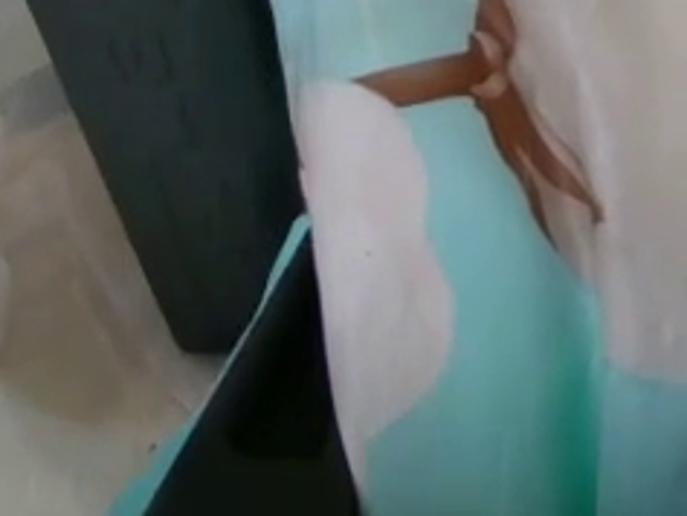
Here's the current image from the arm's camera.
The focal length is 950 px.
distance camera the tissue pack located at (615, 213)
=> The tissue pack located at (615, 213) sits about 6.7 cm away.
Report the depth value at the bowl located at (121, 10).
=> There isn't a bowl in this view.
